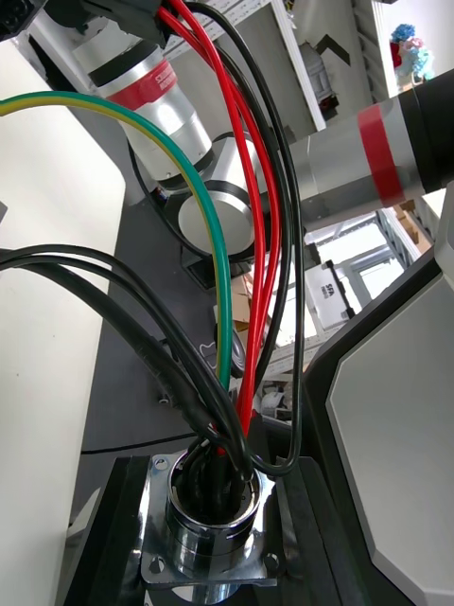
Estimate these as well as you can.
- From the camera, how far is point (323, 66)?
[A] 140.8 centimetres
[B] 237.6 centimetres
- B
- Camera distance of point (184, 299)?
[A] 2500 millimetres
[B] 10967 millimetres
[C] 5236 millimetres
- A
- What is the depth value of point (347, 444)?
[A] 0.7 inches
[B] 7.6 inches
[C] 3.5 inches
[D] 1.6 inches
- B
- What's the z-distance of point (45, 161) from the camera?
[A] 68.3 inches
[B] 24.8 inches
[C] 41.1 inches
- B
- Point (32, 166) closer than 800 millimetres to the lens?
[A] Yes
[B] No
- A
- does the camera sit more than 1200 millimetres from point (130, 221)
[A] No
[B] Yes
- B
